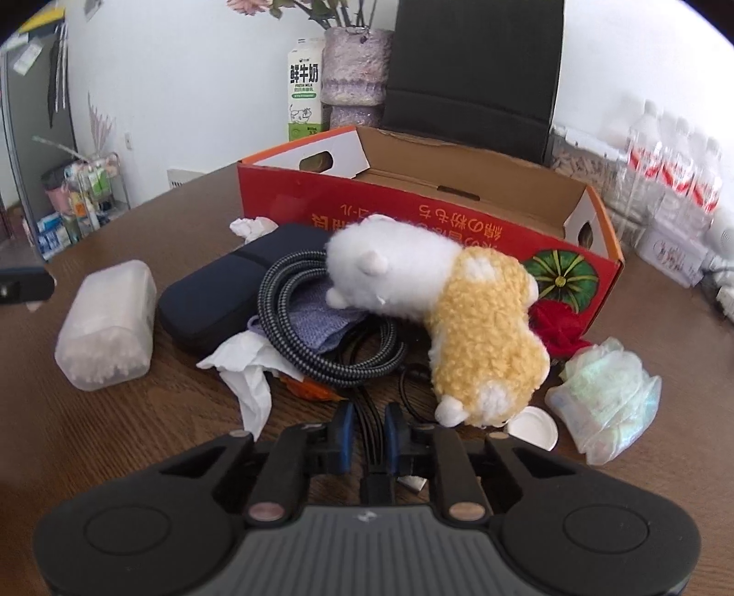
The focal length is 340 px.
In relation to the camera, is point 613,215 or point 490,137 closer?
point 613,215

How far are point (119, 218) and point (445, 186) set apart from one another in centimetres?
45.8

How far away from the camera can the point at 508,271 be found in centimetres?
17.0

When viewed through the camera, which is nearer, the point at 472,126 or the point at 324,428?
the point at 324,428

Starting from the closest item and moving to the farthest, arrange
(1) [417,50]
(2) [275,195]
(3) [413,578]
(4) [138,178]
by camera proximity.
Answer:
(3) [413,578]
(2) [275,195]
(1) [417,50]
(4) [138,178]

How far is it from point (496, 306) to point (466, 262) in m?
0.032

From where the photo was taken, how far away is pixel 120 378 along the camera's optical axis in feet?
0.580

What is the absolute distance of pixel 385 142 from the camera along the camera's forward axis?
1.374 feet

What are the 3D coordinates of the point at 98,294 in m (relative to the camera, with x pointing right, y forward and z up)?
(-0.181, 0.175, 0.025)

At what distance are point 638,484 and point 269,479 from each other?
206mm

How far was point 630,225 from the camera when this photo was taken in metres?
0.319

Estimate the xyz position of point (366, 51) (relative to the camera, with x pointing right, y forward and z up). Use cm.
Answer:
(-0.4, 40.7, 44.5)

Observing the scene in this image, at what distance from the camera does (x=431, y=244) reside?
0.180m

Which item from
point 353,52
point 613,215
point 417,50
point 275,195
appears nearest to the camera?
point 275,195

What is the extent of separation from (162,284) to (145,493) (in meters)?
0.255

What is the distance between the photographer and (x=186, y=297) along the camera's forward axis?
194mm

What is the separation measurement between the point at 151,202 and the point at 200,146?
26.99 inches

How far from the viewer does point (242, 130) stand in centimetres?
77.3

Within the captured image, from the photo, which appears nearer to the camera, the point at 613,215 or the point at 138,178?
the point at 613,215

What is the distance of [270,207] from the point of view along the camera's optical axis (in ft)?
0.943

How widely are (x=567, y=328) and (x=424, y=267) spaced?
0.323ft

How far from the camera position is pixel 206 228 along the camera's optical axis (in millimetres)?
330

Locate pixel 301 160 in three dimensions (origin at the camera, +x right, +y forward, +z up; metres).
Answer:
(-0.075, 0.341, 0.190)
